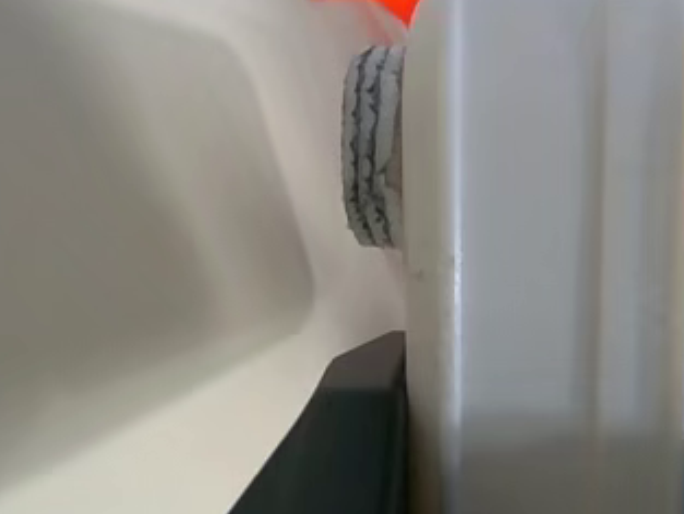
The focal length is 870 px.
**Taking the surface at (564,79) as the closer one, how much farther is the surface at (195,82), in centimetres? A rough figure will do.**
roughly 16 centimetres

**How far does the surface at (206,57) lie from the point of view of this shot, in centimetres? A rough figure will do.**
roughly 24 centimetres

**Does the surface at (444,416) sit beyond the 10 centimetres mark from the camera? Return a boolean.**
false

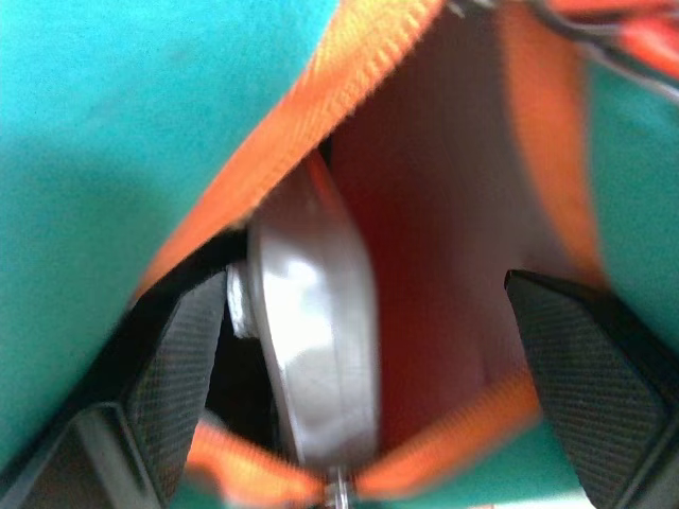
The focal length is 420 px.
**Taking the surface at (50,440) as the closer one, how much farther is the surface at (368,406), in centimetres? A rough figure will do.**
roughly 5 centimetres

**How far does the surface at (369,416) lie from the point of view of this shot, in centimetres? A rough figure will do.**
roughly 11 centimetres

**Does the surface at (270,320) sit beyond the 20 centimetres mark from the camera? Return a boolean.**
false

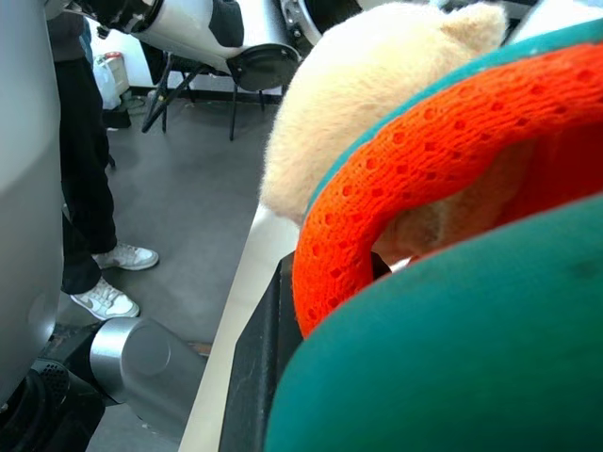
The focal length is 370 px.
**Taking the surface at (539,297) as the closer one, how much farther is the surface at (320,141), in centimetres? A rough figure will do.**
roughly 4 centimetres

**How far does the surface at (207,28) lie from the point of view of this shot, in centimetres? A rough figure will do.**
roughly 30 centimetres

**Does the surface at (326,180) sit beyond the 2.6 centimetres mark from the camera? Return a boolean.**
true

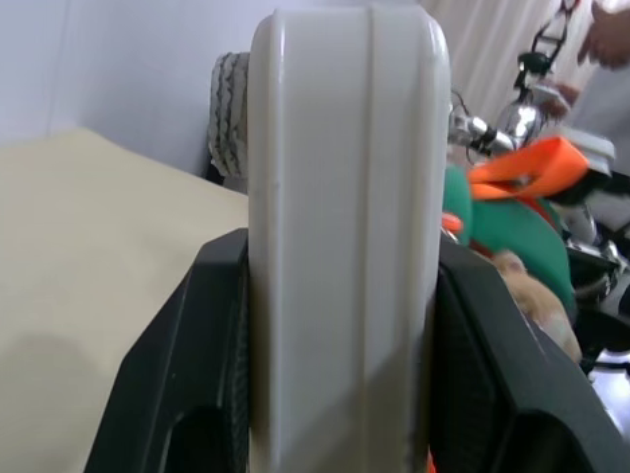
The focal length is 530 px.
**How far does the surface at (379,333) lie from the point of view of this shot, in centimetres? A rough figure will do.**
roughly 7 centimetres

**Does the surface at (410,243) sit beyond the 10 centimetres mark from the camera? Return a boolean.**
false

